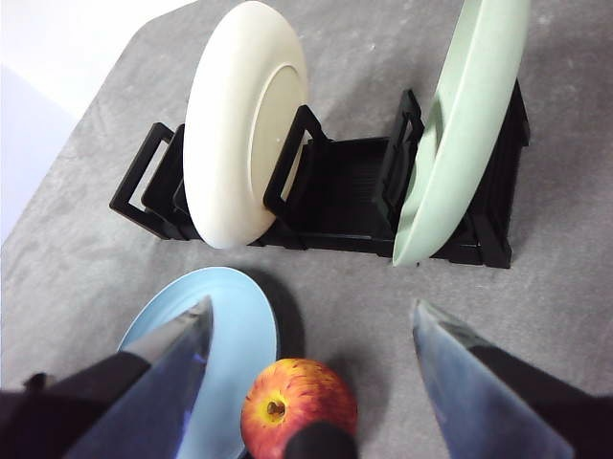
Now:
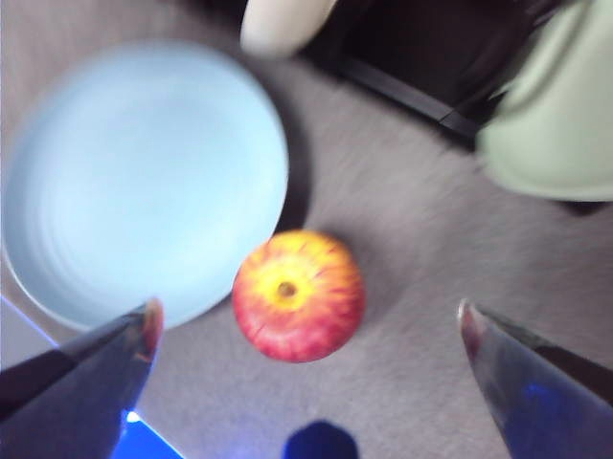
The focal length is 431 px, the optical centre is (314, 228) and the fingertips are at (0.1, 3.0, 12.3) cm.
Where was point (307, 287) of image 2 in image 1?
[284, 399]
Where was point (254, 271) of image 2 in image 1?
[249, 402]
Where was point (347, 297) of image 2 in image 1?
[314, 397]
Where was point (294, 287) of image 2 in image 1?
[276, 403]
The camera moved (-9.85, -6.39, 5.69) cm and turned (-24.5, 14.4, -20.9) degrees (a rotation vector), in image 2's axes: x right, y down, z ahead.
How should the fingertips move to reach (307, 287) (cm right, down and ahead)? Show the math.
Same point in image 1: (284, 399)
Lens distortion: small
Without the rotation = (284, 399) rotated by (24.5, -14.4, 20.9) degrees = (151, 172)
Disparity in x = 151 − 307 = -156 px
Pixels from centre = 151 − 314 = -163 px
Depth = (focal length × move right − pixels from centre × move ahead) ÷ disparity = (431 × (-9.85) − (-163) × 5.69) ÷ (-156) = (-4245.35 − (-927.47)) ÷ (-156) = -3317.88 ÷ (-156) = 21.3 cm
Right of the camera = (x − centre x) × depth ÷ focal length = (307 − 314) × 21.3 ÷ 431 = -0.3 cm
Down from the camera = (y − centre y) × depth ÷ focal length = (287 − 228) × 21.3 ÷ 431 = 2.9 cm
From the fingertips = (right, down, depth) − fingertips = (-0.3, 2.9, 21.3) − (0.1, 3.0, 12.3) = (-0.4, -0.1, 9.0) cm
Would closing now pinch that exact spot? no
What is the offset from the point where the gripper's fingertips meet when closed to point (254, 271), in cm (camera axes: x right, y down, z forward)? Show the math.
Same point in image 1: (249, 402)
Lens distortion: small
Without the rotation = (249, 402) rotated by (24.5, -14.4, 20.9) degrees = (113, 163)
Disparity in x = 113 − 254 = -141 px
Pixels from centre = 113 − 314 = -201 px
Depth = (focal length × move right − pixels from centre × move ahead) ÷ disparity = (431 × (-9.85) − (-201) × 5.69) ÷ (-141) = (-4245.35 − (-1143.69)) ÷ (-141) = -3101.66 ÷ (-141) = 22.0 cm
Right of the camera = (x − centre x) × depth ÷ focal length = (254 − 314) × 22.0 ÷ 431 = -3.1 cm
Down from the camera = (y − centre y) × depth ÷ focal length = (271 − 228) × 22.0 ÷ 431 = 2.2 cm
From the fingertips = (right, down, depth) − fingertips = (-3.1, 2.2, 22.0) − (0.1, 3.0, 12.3) = (-3.2, -0.8, 9.7) cm
Would closing now pinch that exact spot? no
